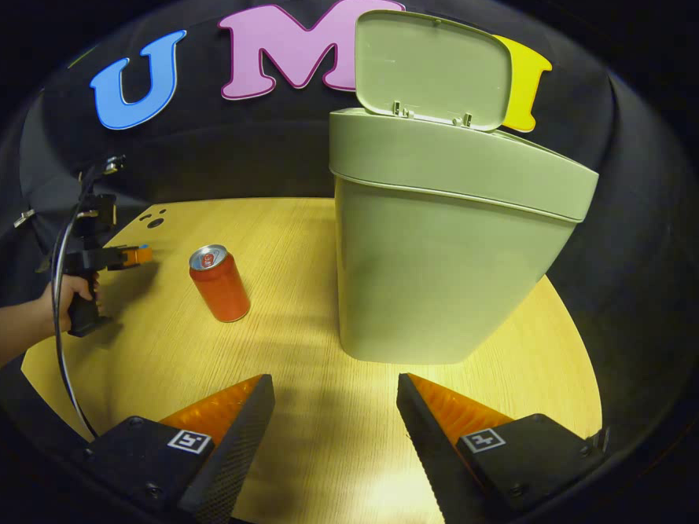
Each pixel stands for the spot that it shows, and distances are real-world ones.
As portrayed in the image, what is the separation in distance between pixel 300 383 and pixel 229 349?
0.374 ft

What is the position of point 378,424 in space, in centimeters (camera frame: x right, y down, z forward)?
(3.5, 20.1, 22.1)

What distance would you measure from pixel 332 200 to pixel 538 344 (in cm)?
57.1

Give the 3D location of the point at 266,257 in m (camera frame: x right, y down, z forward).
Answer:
(-0.155, -0.011, 0.453)

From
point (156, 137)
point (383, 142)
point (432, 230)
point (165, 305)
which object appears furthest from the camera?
point (156, 137)

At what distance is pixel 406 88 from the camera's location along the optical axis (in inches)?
8.80

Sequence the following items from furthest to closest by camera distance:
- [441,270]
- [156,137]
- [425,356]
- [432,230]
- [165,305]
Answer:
1. [156,137]
2. [165,305]
3. [425,356]
4. [441,270]
5. [432,230]

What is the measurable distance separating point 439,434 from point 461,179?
0.14 meters

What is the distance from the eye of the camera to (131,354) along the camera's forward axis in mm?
256

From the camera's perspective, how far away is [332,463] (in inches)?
7.06

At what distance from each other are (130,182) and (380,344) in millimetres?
838

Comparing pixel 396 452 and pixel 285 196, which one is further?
pixel 285 196

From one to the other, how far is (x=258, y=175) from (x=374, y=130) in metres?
0.52

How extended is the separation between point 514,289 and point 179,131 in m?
0.68

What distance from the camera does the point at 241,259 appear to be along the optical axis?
445 mm

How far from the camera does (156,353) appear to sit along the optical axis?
0.884 feet

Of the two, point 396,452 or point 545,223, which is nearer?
point 545,223

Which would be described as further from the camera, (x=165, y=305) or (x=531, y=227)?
(x=165, y=305)

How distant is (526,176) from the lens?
114 millimetres

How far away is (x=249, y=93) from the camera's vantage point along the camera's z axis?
35.8 cm

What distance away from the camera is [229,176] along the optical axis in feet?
1.81

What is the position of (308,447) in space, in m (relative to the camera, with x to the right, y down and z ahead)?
(-0.040, 0.222, 0.195)

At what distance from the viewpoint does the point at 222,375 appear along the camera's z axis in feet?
0.86
